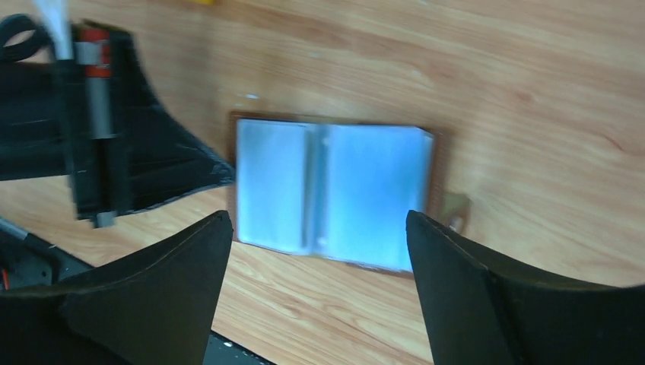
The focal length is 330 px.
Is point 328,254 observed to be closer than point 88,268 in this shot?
Yes

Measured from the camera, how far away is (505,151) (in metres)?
0.196

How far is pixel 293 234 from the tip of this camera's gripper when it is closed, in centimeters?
9.2

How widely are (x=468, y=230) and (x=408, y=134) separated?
75 millimetres

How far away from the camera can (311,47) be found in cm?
22.0

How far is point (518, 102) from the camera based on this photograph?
7.44 inches

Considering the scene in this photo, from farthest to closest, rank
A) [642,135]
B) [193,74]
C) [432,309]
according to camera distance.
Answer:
1. [193,74]
2. [642,135]
3. [432,309]

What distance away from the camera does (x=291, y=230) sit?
0.237 m

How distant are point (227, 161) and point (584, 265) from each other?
9.79 inches

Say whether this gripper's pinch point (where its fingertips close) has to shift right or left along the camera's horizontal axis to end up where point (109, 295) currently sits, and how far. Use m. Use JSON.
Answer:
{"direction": "left", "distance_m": 0.036}

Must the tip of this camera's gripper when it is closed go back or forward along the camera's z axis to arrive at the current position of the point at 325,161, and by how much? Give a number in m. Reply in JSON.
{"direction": "forward", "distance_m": 0.071}

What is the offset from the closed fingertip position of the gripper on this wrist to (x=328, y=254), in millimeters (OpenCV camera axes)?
(12, 34, 82)

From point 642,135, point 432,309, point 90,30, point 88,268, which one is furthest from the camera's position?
point 88,268

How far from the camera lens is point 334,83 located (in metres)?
0.220

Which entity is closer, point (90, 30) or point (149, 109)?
point (90, 30)

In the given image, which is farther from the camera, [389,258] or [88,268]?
[88,268]

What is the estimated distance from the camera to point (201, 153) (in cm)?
22.1

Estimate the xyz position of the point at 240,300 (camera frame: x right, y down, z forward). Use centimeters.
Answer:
(-6.7, 10.3, 27.9)

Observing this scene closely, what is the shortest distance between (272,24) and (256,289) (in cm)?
20.5

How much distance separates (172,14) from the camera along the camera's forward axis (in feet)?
0.810

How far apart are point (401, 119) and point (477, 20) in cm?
7.0

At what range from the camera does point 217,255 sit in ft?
0.420

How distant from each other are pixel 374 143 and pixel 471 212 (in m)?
0.077

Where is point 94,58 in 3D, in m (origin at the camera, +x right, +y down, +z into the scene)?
(-0.099, -0.054, 0.142)

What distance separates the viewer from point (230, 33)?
0.235m

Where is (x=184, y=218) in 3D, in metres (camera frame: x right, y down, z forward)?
(-0.116, 0.033, 0.281)

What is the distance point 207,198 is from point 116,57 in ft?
0.454
